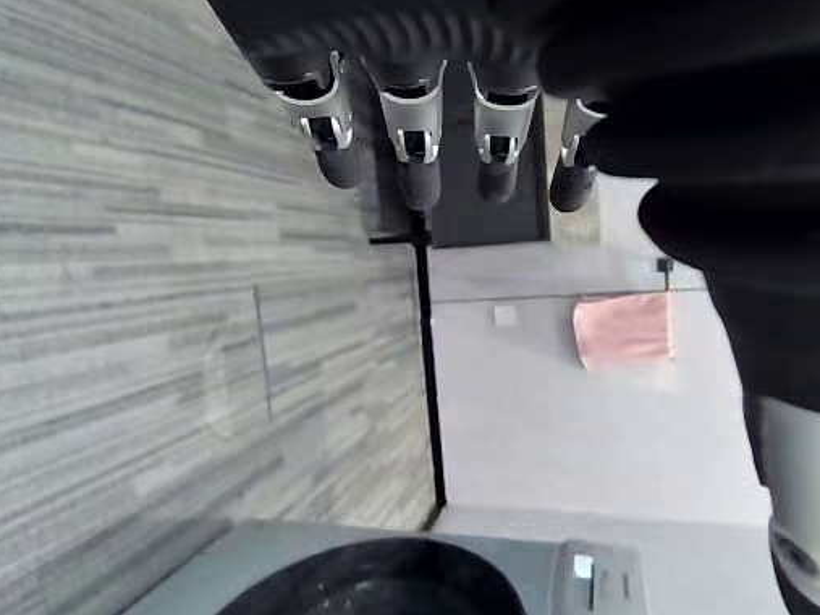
Question: Would the pink cloth @ (628, 327) make it through a 0.2 m-wide passage?
[A] Yes [B] No
Answer: B

Question: What's the range from the camera to the pink cloth @ (628, 327)?
[A] 1.77 m [B] 2.70 m
Answer: A

